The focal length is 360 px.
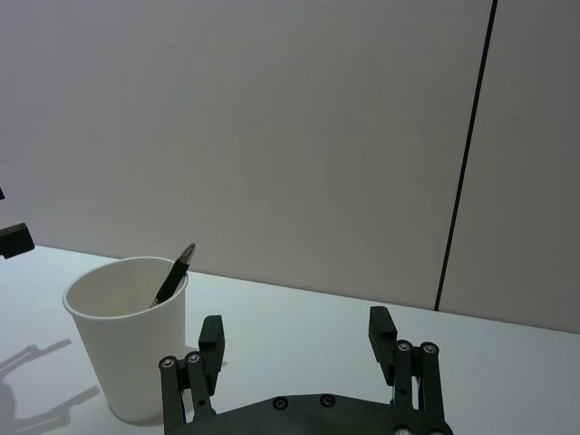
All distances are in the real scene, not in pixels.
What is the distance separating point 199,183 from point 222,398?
245mm

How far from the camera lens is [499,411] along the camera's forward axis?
30.7 centimetres

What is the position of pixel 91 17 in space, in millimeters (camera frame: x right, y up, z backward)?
(-223, 227, -400)

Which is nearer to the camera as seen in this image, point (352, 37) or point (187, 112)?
point (352, 37)

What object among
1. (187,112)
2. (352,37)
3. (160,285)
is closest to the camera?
(160,285)

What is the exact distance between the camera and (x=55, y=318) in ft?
1.341

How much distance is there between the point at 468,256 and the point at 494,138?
127mm

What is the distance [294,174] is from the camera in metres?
0.403

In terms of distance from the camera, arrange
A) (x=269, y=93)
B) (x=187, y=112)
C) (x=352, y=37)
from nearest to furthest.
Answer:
(x=352, y=37) < (x=269, y=93) < (x=187, y=112)

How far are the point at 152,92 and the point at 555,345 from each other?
52.5 centimetres

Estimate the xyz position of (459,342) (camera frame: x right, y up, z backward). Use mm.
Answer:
(183, -132, -376)

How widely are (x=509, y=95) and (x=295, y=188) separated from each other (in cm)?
22.5

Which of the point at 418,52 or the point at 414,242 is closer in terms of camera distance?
the point at 418,52

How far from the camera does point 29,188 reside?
1.726ft

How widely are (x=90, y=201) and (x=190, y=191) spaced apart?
0.167 metres

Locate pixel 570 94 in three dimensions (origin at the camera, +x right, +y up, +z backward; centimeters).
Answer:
(24.6, 10.7, -30.8)

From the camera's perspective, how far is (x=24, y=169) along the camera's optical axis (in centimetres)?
51.4

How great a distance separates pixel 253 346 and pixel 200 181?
20.5cm

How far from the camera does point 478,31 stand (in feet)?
1.009

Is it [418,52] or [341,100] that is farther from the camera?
[341,100]

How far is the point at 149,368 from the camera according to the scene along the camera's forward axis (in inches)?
10.22

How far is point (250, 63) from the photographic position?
0.370 meters

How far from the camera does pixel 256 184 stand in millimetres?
421
